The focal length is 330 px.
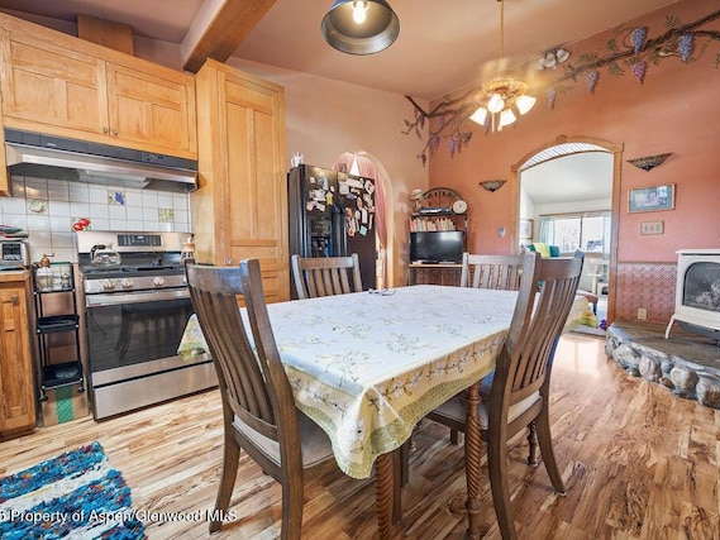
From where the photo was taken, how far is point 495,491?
42.9 inches

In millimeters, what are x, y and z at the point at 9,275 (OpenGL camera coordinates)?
(-1876, -26, -1758)

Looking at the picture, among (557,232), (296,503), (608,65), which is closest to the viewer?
(296,503)

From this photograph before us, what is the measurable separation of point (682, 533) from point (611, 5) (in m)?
3.98

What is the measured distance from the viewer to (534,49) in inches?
144

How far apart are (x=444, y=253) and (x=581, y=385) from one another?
239cm

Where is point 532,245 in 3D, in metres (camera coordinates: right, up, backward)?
(2.72, 0.38, -5.14)

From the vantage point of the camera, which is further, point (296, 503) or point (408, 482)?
point (408, 482)

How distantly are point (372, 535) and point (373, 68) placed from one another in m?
4.16

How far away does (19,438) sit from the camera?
1834mm

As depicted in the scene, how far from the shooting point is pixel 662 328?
3.05 metres

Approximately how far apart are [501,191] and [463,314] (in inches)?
142

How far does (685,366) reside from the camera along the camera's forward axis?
7.24 ft

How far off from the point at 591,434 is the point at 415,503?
115 centimetres

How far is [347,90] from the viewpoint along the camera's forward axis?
399 cm

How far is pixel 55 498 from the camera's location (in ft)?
4.49

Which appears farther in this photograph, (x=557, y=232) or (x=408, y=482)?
(x=557, y=232)

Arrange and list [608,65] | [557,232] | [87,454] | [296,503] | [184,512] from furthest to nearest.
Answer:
[557,232] → [608,65] → [87,454] → [184,512] → [296,503]

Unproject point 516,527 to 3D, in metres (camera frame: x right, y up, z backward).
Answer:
(0.58, -0.96, -1.21)

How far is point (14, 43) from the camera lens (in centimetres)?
190

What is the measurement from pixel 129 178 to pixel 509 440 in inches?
114

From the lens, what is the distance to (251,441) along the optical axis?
1049 mm
